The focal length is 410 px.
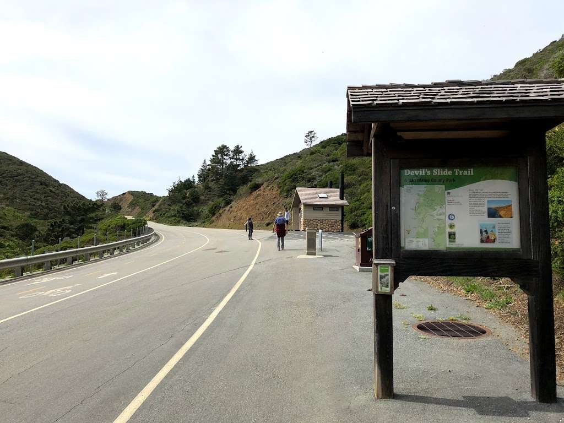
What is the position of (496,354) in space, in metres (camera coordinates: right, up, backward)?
(2.68, -1.79, -5.13)

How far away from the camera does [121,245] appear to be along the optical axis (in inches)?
997

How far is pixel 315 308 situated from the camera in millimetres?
7945

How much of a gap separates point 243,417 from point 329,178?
167ft

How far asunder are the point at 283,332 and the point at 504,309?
3921 millimetres

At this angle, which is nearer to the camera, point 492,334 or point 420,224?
point 420,224

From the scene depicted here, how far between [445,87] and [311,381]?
351cm

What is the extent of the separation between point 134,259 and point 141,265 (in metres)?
3.85

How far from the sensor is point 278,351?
5539 millimetres

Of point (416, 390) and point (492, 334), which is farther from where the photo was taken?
point (492, 334)

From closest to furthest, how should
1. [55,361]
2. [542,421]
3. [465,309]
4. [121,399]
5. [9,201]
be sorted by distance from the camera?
[542,421], [121,399], [55,361], [465,309], [9,201]

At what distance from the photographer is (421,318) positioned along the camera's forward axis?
7035 mm

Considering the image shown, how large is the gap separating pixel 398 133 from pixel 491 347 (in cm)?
318

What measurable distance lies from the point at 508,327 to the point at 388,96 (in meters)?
4.32

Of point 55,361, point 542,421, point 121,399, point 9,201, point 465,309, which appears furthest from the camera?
point 9,201

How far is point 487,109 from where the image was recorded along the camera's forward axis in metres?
3.79

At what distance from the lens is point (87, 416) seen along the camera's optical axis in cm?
380

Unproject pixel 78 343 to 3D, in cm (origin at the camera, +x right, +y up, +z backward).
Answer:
(-303, -197, -611)

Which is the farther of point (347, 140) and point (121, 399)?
point (347, 140)

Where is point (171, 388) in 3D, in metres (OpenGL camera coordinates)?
(-1.18, -1.88, -4.37)

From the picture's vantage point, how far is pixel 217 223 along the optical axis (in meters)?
73.9

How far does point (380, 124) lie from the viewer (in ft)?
13.7

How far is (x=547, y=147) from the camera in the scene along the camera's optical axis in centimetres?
942
